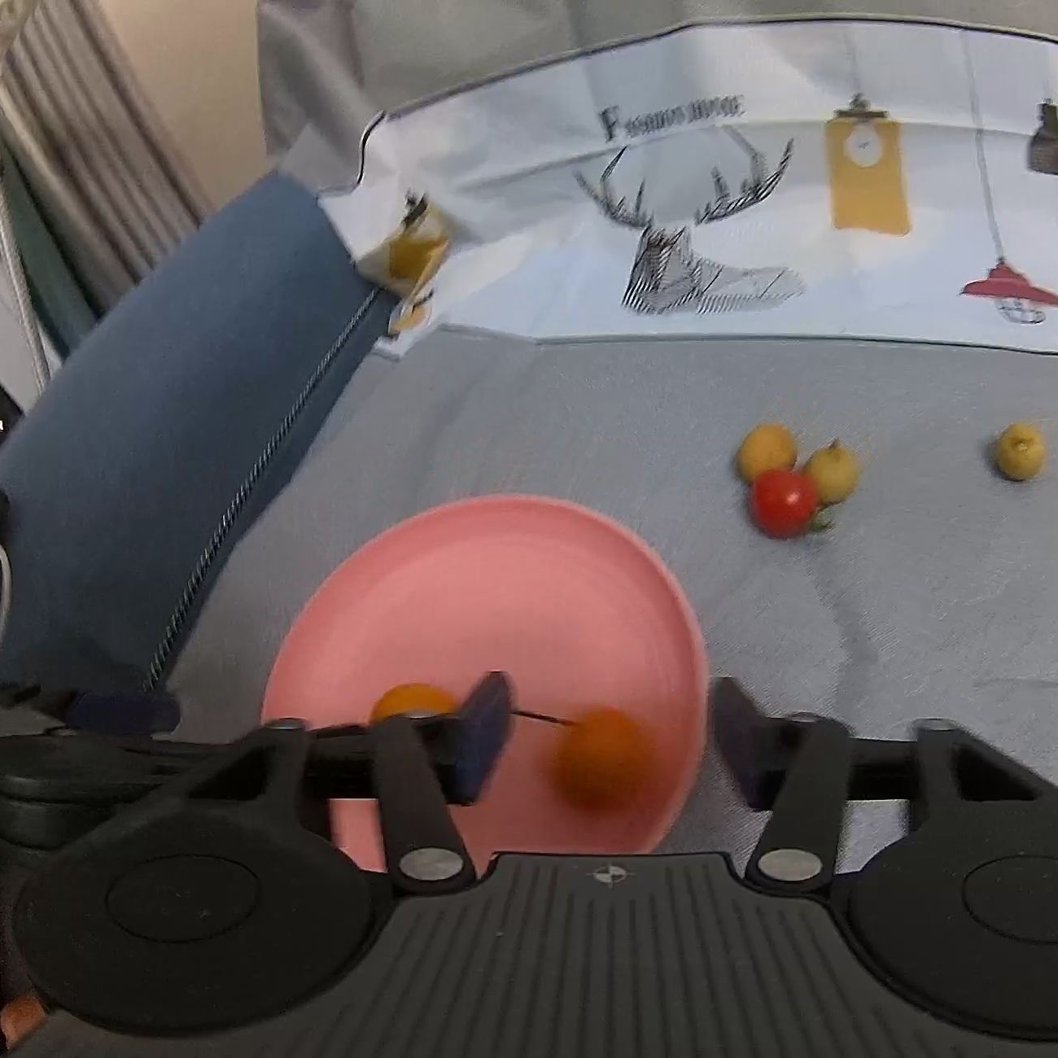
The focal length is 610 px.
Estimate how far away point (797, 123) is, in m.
0.369
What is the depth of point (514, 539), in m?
0.287
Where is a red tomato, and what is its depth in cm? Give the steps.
Location: (783, 503)
Endpoints: (748, 507), (818, 499)
Size in pixels = sqrt((818 - 748)^2 + (507 - 499)^2) = 70 px
Physical size ≈ 3.2 cm
Depth = focal length * physical size / size in pixels = 610 * 3.2 / 70 = 27.9 cm
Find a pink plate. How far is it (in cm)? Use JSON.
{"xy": [487, 587], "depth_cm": 28.2}
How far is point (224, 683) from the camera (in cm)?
27.3
